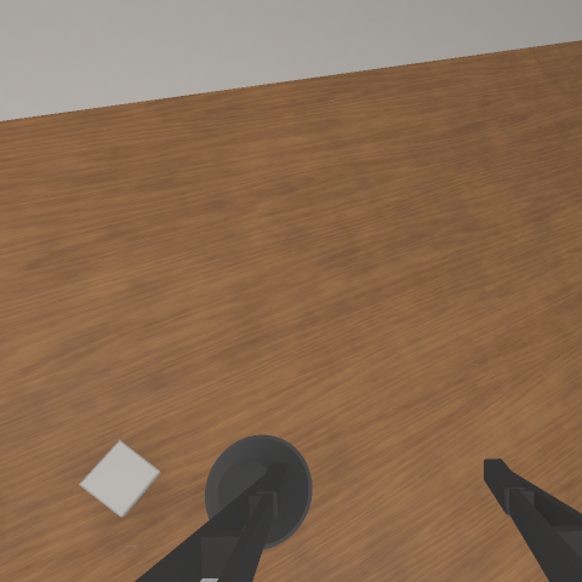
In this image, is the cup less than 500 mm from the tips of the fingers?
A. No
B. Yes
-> B
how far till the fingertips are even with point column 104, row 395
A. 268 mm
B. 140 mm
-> A
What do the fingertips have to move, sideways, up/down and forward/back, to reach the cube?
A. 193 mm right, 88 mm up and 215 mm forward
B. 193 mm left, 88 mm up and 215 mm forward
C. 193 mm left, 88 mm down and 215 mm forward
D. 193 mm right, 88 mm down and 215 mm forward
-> C
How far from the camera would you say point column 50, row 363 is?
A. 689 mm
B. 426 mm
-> B
